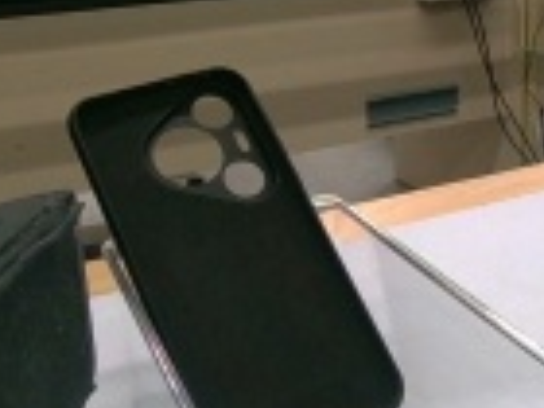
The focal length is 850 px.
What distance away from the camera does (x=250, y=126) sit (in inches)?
14.54

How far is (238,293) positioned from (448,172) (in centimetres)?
181.2

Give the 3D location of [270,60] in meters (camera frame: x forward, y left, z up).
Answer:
(1.554, -0.001, 0.265)

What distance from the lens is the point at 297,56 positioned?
5.146 feet

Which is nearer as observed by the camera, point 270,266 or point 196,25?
point 270,266

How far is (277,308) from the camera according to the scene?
33.1 centimetres

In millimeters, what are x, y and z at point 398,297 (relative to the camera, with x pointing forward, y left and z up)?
(314, -48, -35)

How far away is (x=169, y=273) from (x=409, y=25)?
1377 millimetres

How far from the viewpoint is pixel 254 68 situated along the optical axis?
154.9cm

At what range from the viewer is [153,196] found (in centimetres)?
34.5

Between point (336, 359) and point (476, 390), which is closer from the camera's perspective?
point (476, 390)

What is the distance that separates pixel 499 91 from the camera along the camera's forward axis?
1.730 meters

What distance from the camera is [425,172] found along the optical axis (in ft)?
7.169

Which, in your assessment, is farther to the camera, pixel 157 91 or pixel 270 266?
pixel 157 91

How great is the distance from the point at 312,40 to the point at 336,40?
4.8cm

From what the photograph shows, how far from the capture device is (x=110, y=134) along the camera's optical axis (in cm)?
35.5

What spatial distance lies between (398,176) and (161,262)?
2.039 metres
